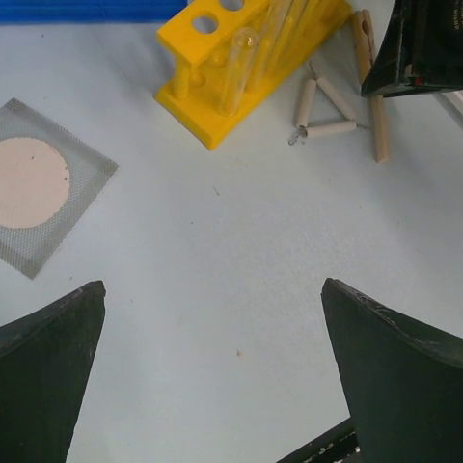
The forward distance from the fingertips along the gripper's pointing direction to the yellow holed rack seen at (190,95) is 0.253 m.
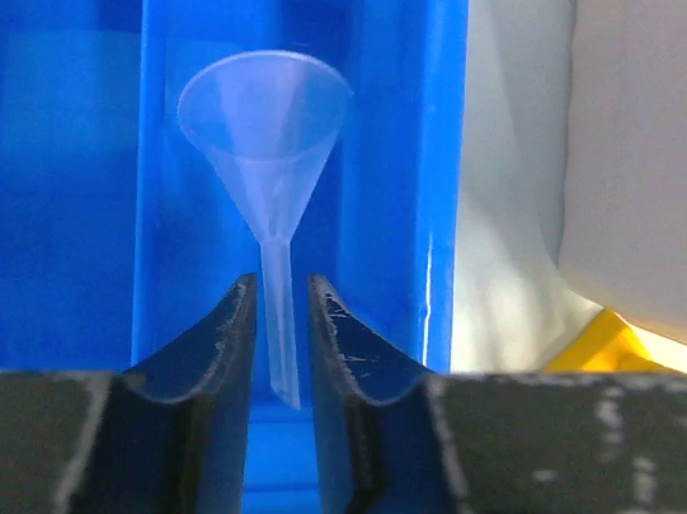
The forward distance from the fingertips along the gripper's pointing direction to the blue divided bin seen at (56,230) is 0.041 m.
